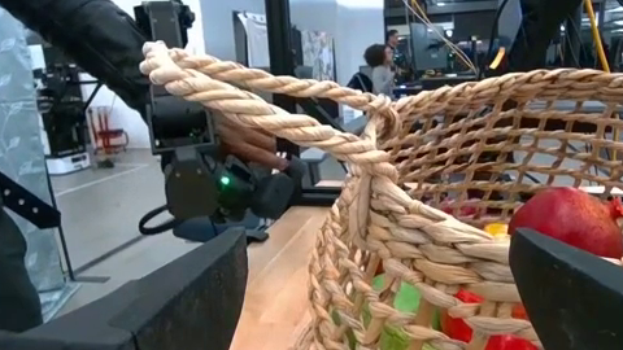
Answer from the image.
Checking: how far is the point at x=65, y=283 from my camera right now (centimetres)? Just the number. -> 238.7
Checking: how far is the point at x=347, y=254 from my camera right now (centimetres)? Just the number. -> 22.8
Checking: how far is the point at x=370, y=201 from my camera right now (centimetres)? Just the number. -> 19.2
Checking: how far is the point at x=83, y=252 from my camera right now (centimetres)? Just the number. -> 277.2
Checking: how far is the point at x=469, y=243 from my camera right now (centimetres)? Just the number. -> 14.9
